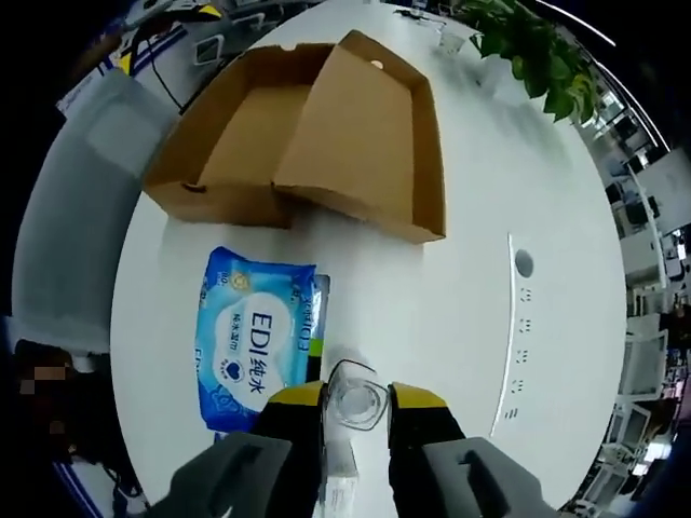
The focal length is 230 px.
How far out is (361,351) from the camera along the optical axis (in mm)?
221

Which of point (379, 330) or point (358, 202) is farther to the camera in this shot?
point (379, 330)

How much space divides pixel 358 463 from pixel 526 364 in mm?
254

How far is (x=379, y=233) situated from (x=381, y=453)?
251 mm

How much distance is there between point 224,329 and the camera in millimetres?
177

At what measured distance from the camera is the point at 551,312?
256 millimetres

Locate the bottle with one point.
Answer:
(354, 404)

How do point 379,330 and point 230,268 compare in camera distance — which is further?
point 379,330

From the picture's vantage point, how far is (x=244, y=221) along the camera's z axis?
0.218 meters

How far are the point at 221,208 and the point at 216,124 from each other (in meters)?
0.173

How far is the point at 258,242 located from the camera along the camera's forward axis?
0.752ft

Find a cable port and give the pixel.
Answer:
(524,262)

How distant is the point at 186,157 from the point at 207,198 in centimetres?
10.9

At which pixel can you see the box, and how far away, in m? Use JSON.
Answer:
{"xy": [232, 140], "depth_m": 0.249}

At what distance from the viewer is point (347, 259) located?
23.6 centimetres

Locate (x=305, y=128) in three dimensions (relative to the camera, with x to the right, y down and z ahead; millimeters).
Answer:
(-44, -128, 164)

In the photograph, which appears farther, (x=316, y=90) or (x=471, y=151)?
(x=471, y=151)

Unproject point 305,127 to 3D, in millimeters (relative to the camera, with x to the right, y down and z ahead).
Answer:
(-44, -129, 164)

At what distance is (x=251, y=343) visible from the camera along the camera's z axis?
0.177 metres

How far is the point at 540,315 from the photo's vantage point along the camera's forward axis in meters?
0.252

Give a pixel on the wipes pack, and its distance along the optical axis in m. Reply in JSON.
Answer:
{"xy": [253, 335], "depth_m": 0.178}
